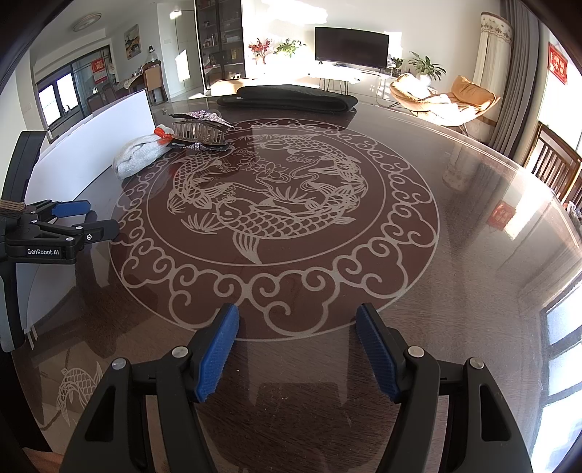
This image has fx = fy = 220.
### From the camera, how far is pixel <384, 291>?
0.135 m

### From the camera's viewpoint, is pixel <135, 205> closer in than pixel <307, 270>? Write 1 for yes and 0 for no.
0

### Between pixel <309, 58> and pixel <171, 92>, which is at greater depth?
pixel <171, 92>

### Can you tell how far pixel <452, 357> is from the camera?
0.103 m

